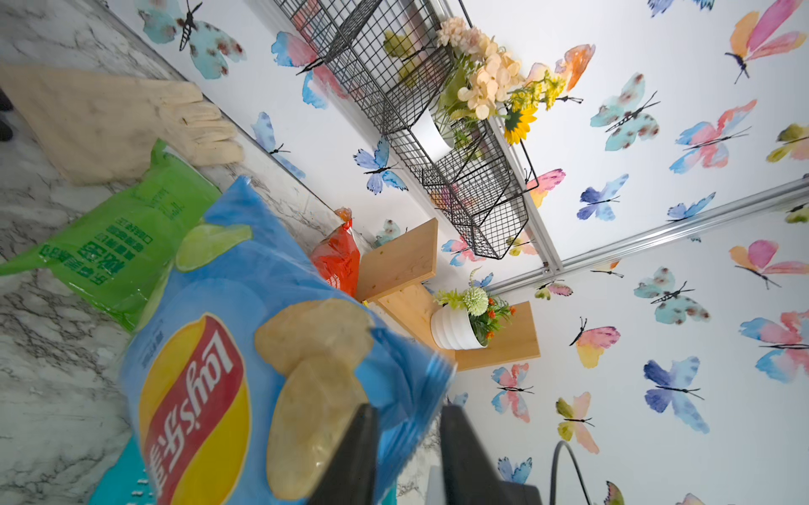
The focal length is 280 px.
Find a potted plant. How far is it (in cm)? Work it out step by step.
Pixel: (473, 314)
Edges: (436, 342), (489, 294)
Apparent size = √((489 - 436)² + (342 - 294)²) = 72 px
Real size ≈ 17.9 cm
Distance from the camera = focal length · real size / apparent size = 280 · 17.9 / 72 = 69.6 cm
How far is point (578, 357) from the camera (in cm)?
75.6
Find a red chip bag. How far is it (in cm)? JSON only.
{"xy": [335, 255], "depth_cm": 48.2}
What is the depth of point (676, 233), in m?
0.74
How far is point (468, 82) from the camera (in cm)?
36.4
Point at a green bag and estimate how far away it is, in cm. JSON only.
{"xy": [111, 255], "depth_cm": 27.7}
